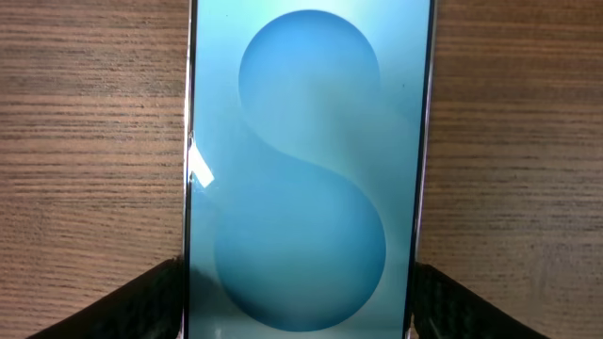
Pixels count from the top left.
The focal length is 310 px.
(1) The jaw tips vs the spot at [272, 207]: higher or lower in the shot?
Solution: Lower.
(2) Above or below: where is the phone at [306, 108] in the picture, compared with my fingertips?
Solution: Above.
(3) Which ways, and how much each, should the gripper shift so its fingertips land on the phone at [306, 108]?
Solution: Right by 0.1 in, up by 1.9 in and forward by 0.7 in.
